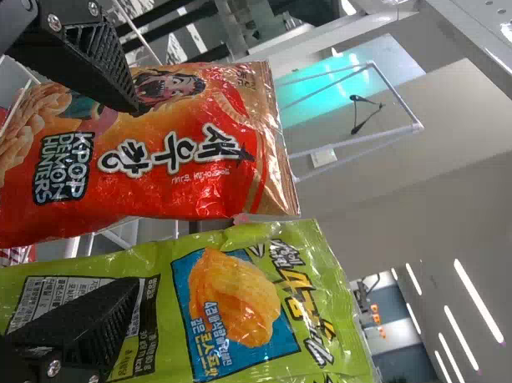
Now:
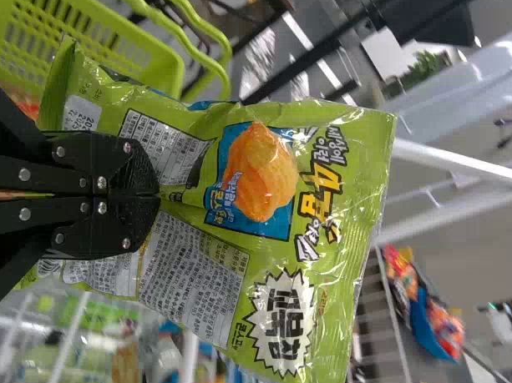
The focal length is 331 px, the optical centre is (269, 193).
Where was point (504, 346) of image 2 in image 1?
hidden
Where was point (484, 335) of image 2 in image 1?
hidden
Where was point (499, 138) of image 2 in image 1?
[353, 123]
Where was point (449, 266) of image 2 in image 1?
hidden
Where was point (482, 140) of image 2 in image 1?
[339, 125]
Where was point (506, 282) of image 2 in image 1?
[349, 262]
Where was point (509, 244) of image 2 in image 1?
[353, 222]
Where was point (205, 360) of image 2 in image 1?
out of view
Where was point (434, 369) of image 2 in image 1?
hidden
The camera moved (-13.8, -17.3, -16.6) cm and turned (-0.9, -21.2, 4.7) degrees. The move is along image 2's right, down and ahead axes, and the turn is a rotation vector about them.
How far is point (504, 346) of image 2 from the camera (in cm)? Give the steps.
In image 1: hidden, so can't triangulate
Depth by eye ≈ 604.2 cm
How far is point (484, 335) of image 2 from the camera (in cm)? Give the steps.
In image 1: hidden, so can't triangulate
Depth by eye ≈ 508.0 cm
